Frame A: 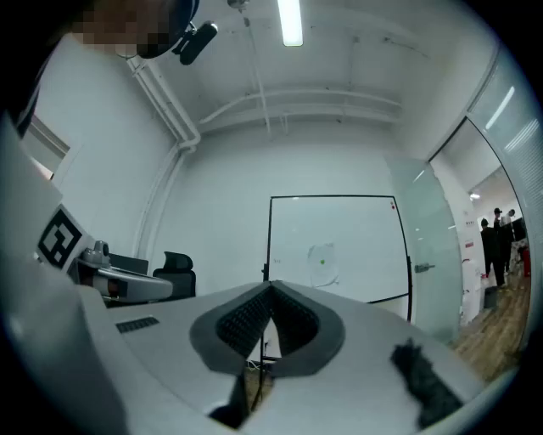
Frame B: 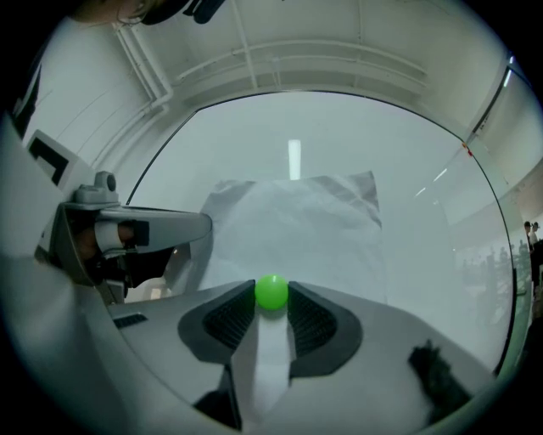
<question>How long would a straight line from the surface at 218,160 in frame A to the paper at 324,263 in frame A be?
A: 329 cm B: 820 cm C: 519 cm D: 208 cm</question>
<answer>D</answer>
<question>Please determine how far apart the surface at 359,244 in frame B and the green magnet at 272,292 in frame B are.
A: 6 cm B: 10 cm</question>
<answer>B</answer>
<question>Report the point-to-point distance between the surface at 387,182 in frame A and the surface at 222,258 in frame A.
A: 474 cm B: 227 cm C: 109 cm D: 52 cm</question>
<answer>B</answer>
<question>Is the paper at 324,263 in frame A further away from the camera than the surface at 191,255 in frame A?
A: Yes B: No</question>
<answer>B</answer>
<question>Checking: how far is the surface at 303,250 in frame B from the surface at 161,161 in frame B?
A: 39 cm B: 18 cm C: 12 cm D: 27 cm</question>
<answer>A</answer>
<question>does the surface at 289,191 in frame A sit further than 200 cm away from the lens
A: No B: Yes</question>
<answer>A</answer>
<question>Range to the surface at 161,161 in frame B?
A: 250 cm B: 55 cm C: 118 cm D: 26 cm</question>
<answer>D</answer>
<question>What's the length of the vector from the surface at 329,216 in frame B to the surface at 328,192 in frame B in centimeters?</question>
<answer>3 cm</answer>
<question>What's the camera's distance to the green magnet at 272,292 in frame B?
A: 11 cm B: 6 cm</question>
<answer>A</answer>
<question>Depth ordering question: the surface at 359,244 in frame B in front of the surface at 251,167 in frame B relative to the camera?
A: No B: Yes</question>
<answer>B</answer>
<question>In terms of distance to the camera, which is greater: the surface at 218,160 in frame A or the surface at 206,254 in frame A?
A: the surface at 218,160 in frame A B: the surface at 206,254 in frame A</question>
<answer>A</answer>
